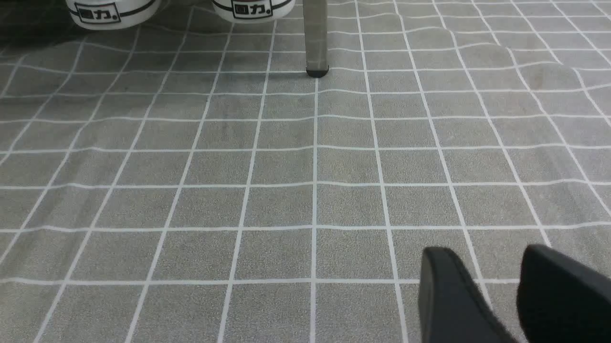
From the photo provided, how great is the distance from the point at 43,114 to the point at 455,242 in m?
0.351

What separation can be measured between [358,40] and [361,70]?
0.200 ft

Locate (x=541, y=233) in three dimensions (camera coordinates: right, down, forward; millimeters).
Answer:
(143, 34, 274)

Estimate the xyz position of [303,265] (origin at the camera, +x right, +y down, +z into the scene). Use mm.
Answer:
(-6, 52, 260)

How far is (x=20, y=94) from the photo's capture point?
397 mm

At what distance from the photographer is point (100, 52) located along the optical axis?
447 millimetres

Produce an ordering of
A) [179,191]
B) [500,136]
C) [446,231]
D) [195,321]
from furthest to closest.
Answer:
[500,136] → [179,191] → [446,231] → [195,321]

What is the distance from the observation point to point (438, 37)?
1.512 feet

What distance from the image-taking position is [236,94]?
391 mm

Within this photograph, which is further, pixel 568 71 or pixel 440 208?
pixel 568 71

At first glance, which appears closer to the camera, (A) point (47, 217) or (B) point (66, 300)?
(B) point (66, 300)

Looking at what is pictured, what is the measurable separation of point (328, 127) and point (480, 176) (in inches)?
4.83

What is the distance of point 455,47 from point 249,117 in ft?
0.753

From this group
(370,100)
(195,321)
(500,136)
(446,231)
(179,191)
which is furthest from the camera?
(370,100)

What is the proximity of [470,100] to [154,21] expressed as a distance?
0.353 meters

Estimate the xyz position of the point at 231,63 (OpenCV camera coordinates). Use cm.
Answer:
(-8.3, -11.6, 43.0)

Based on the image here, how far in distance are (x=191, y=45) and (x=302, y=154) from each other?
21.2 centimetres

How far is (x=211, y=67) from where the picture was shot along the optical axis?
42.5cm

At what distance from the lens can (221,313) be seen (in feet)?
0.787

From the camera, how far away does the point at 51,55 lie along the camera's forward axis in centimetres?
44.2

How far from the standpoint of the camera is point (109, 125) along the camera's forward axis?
1.186 feet

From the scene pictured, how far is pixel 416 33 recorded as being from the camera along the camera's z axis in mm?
467

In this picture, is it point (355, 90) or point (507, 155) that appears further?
point (355, 90)
